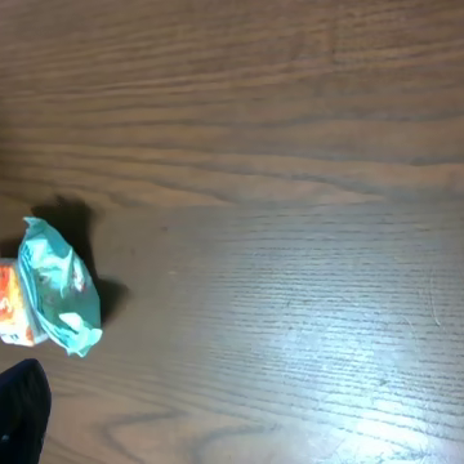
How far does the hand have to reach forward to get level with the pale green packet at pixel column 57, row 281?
approximately 20.8cm
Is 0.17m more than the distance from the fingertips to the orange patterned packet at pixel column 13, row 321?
no
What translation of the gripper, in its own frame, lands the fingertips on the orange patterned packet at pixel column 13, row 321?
left: 20.0cm / down: 14.7cm / forward: 21.7cm
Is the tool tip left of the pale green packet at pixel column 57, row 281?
no
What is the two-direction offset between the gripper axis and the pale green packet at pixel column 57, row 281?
left: 15.0cm / down: 10.2cm
